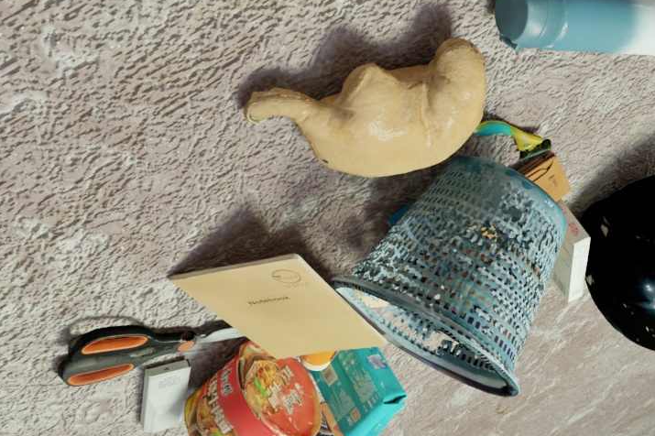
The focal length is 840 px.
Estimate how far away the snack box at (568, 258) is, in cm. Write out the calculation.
Edges: (575, 216), (567, 302)
Physical span across the line of sight ≈ 11.8 cm
Span in pixels = √((575 − 567)² + (302 − 216)²) = 86 px
Depth = focal length × physical span / span in pixels = 840 × 11.8 / 86 = 115.3 cm
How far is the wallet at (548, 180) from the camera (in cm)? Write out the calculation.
Edges: (519, 160), (578, 239)
Physical span across the line of sight ≈ 12.3 cm
Span in pixels = √((578 − 519)² + (239 − 160)²) = 99 px
Depth = focal length × physical span / span in pixels = 840 × 12.3 / 99 = 104.4 cm
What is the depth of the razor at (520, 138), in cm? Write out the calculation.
Edges: (480, 123), (549, 150)
Physical span across the line of sight ≈ 8.1 cm
Span in pixels = √((549 − 480)² + (150 − 123)²) = 74 px
Depth = focal length × physical span / span in pixels = 840 × 8.1 / 74 = 91.9 cm
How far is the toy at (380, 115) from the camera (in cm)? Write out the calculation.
Edges: (248, 120), (483, 56)
Physical span across the line of sight ≈ 22.0 cm
Span in pixels = √((483 − 248)² + (120 − 56)²) = 244 px
Depth = focal length × physical span / span in pixels = 840 × 22.0 / 244 = 75.7 cm
